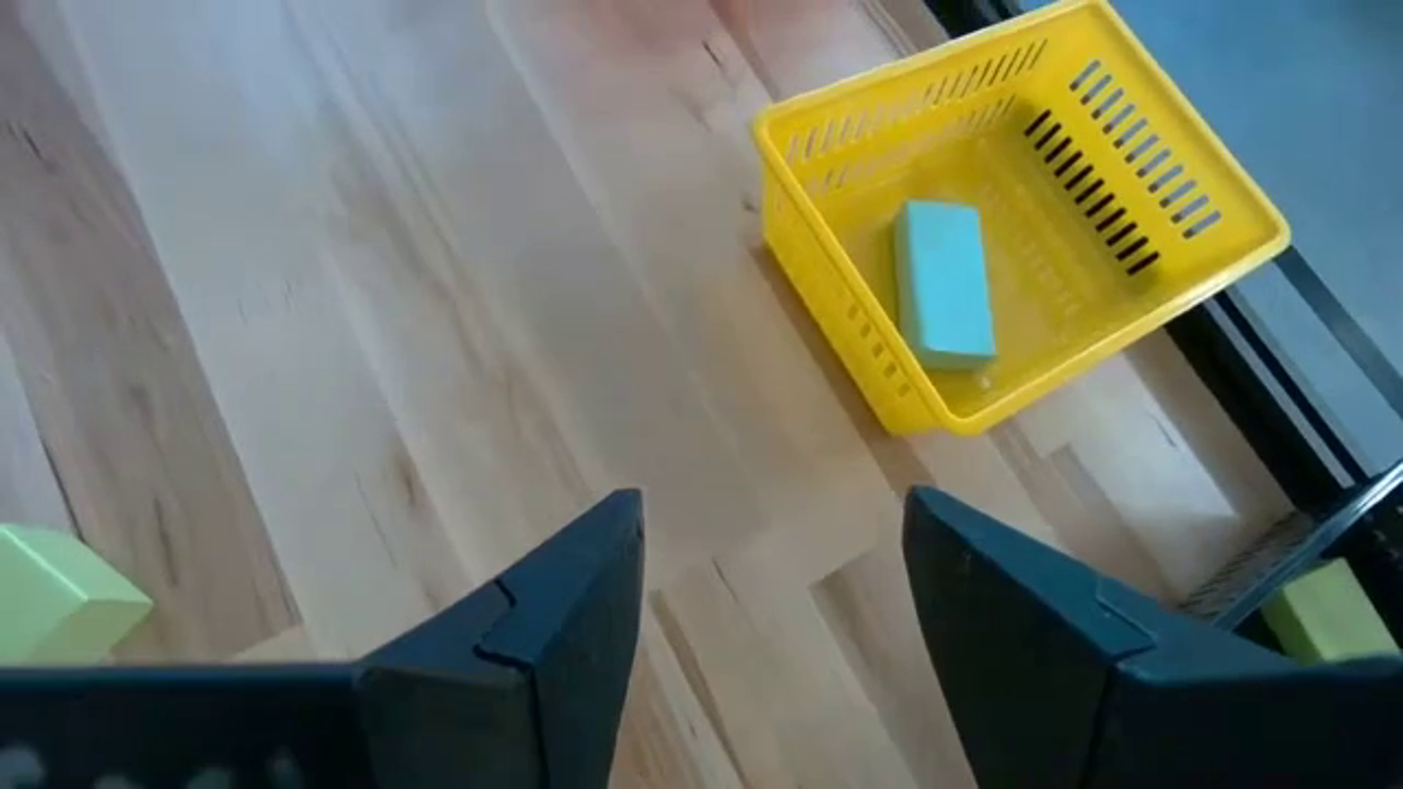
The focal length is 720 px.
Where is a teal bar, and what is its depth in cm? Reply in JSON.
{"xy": [943, 279], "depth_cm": 25.3}
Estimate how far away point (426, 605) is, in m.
0.206
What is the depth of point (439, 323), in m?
0.235
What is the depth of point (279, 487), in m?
0.210
